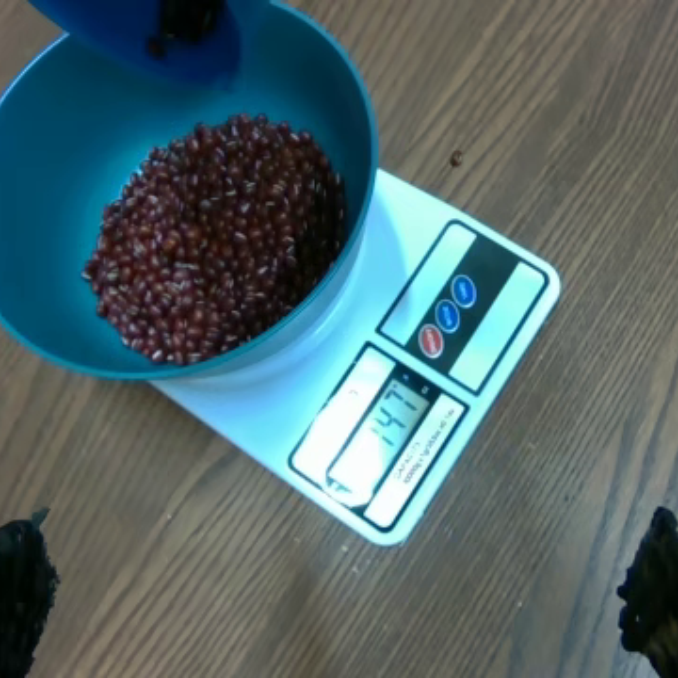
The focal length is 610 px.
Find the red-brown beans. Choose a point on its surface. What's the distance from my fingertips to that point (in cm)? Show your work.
Where the fingertips would meet: at (344, 557), depth ≈ 9.5 cm
Red-brown beans: at (226, 226), depth ≈ 26.8 cm
Forward = object depth - fingertip depth = 26.8 - 9.5 = 17.3 cm
Right of the fingertips ≈ -5.4 cm
Down from the fingertips ≈ -8.4 cm
Total distance = sqrt(forward^2 + right^2 + down^2) = sqrt(17.3^2 + (-5.4)^2 + (-8.4)^2) = 20.0 cm
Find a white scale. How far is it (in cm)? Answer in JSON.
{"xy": [443, 358], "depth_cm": 28.0}
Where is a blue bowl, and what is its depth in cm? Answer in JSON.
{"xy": [49, 283], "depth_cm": 26.7}
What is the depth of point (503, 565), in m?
0.267
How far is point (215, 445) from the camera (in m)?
0.303
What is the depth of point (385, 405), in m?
0.277
